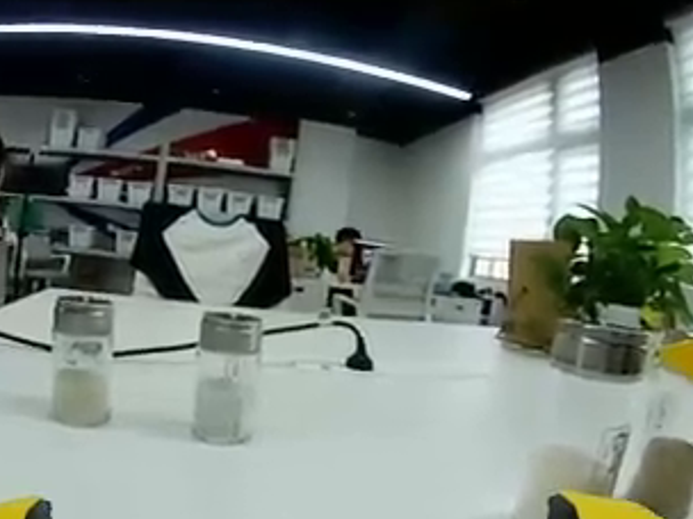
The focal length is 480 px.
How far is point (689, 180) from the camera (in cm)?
192.3
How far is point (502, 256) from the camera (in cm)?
364.3
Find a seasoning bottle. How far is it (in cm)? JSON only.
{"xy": [231, 338], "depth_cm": 31.5}
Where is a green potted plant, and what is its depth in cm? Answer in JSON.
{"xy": [632, 269], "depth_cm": 77.8}
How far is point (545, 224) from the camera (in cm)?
316.0
